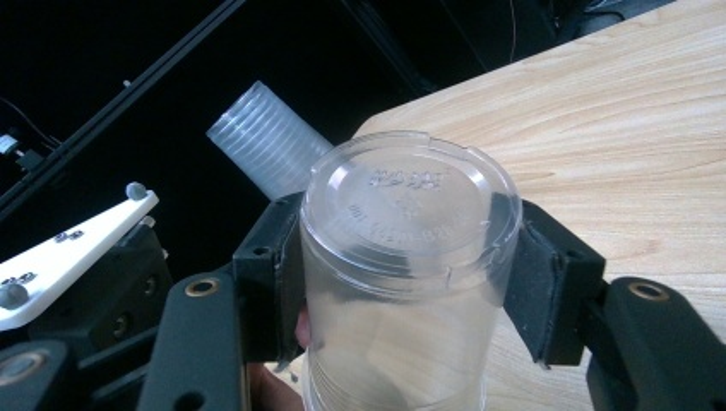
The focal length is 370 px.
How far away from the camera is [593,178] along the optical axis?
243 mm

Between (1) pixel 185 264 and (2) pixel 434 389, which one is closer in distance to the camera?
(2) pixel 434 389

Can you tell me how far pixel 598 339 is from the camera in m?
0.070

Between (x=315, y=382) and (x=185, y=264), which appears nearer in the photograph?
(x=315, y=382)

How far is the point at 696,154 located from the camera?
0.206 meters

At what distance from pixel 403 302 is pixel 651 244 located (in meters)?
0.181

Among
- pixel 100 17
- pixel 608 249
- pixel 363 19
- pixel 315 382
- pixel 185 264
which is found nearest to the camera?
pixel 315 382

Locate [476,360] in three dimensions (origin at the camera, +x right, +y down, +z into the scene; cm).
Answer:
(2.9, 3.9, 9.4)

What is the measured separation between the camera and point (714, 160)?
0.198 meters

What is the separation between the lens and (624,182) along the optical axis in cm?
22.6

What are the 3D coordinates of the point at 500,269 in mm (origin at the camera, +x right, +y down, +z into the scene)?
(30, 14, 81)

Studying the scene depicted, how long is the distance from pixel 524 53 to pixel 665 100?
1339 millimetres

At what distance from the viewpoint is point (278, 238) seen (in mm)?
79

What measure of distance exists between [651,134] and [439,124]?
0.246 m

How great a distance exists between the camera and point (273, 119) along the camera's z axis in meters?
0.232

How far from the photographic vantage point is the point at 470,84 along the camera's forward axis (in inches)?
18.89

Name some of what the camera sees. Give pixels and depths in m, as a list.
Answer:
- cup [401,257]: 0.076 m

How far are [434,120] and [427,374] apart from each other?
42.3 cm
